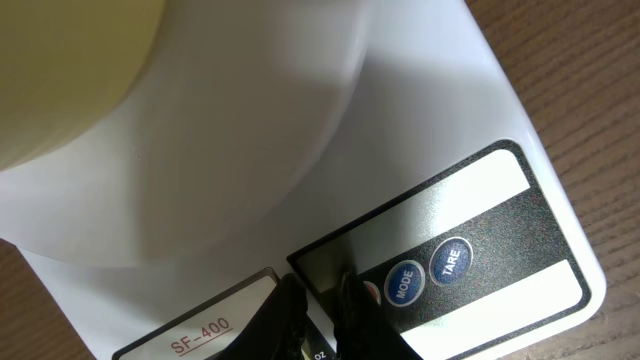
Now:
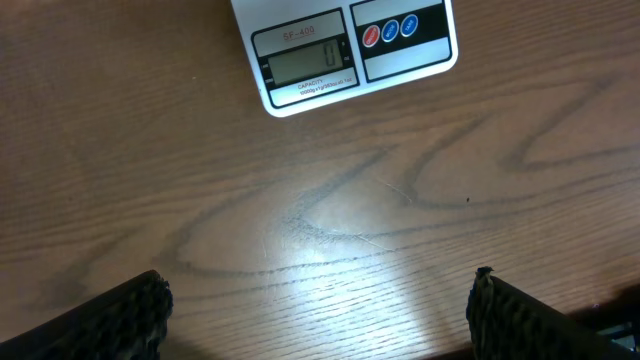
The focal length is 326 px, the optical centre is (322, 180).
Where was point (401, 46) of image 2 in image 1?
[442, 309]
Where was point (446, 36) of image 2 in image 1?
[563, 261]
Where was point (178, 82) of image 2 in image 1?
out of view
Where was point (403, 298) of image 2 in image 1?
out of view
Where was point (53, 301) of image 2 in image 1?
out of view
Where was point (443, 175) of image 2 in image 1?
out of view
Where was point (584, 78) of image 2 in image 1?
out of view
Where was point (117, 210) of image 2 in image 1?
out of view
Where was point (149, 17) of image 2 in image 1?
out of view
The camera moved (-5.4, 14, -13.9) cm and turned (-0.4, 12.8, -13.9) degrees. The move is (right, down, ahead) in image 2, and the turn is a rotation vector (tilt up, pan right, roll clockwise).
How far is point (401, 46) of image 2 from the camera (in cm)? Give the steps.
In image 1: (442, 309)
Lens distortion: small
Corrected for the turn = (442, 309) rotated by (0.4, -12.8, 13.9) degrees = (333, 316)
Parallax in y = 316 - 46 = 270 px
Pixels from centre = 316 - 180 = 136 px
Depth = (focal length · move down - pixels from centre · move ahead) / parallax = (326 · 14 - 136 · (-13.9)) / 270 = (4564 - (-1890.4)) / 270 = 6454.4 / 270 = 23.9 cm
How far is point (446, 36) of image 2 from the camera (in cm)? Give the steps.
In image 1: (563, 261)
Lens distortion: small
Corrected for the turn = (563, 261) rotated by (0.4, -12.8, 13.9) degrees = (443, 290)
Parallax in y = 290 - 36 = 254 px
Pixels from centre = 290 - 180 = 110 px
Depth = (focal length · move down - pixels from centre · move ahead) / parallax = (326 · 14 - 110 · (-13.9)) / 254 = (4564 - (-1529)) / 254 = 6093 / 254 = 24.0 cm
